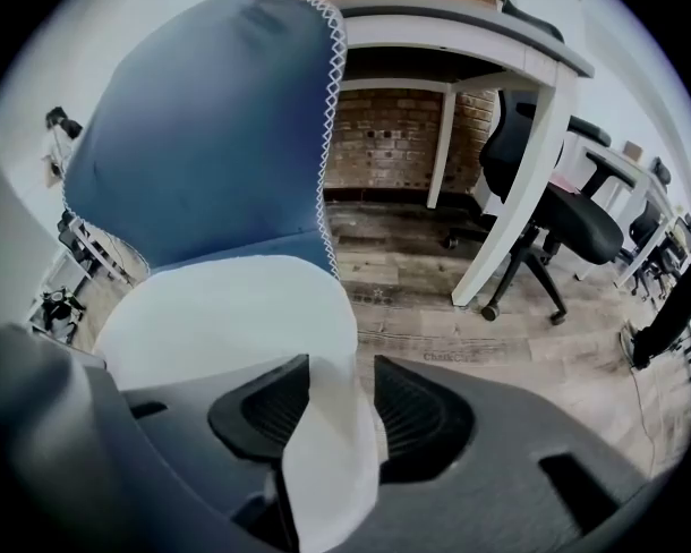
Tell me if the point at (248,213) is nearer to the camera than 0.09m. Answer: No
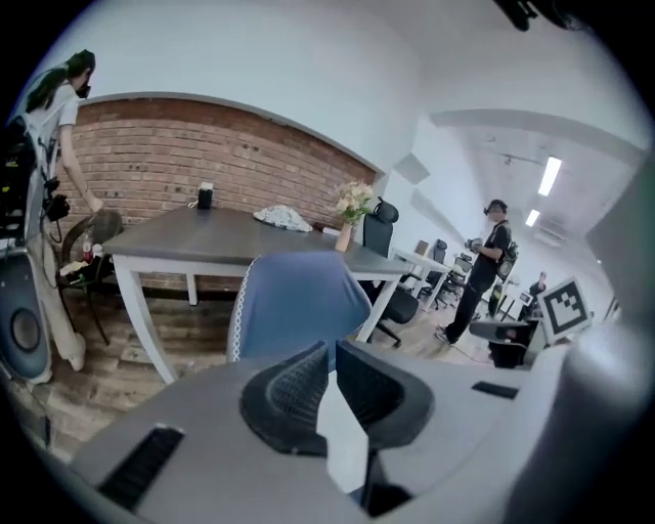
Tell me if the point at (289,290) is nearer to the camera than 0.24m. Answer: No
